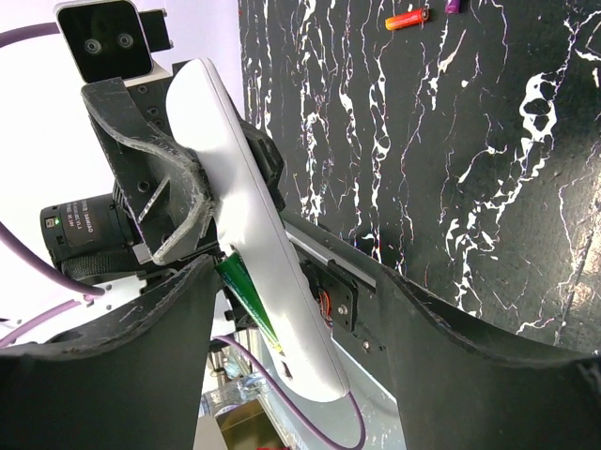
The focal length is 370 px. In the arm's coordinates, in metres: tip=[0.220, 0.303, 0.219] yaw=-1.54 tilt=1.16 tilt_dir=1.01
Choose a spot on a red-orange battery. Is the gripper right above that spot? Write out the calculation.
Red-orange battery: at (418, 16)
Going straight down, the gripper lands at: (299, 276)
Offset right in the picture: about -0.142 m (measured parallel to the ground, though from here the point appears right of the landing spot)
Offset up in the picture: about 0.135 m
Picture right, in the arm's axes = (cos(yaw), sin(yaw)) = (cos(-1.54), sin(-1.54)) = (0.031, -1.000)
Picture up, in the arm's axes = (-sin(yaw), cos(yaw)) = (1.000, 0.031)
Move = offset right * picture right + offset up * picture up = -0.142 * (0.031, -1.000) + 0.135 * (1.000, 0.031) = (0.131, 0.146) m
Target = tip + move = (0.220, 0.303) + (0.131, 0.146) = (0.351, 0.449) m
Length of the move = sqrt(0.131^2 + 0.146^2) = 0.196 m
Lined up (within 0.02 m)? 0.196 >= 0.02, so no
